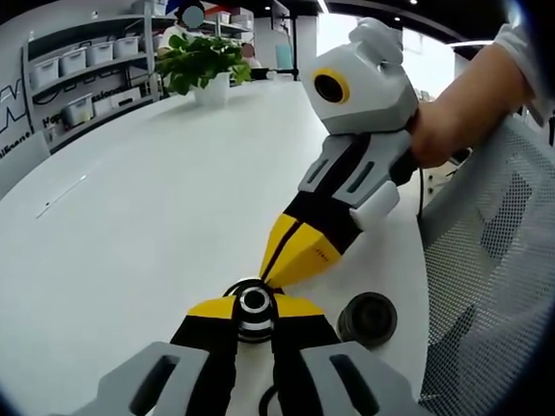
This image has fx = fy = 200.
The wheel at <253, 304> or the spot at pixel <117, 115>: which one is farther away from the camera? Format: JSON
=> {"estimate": "spot at pixel <117, 115>"}
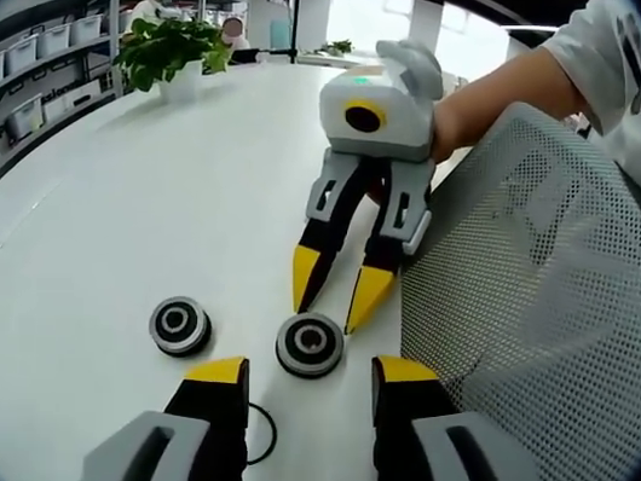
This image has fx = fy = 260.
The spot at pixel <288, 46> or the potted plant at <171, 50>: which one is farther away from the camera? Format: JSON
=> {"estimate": "spot at pixel <288, 46>"}
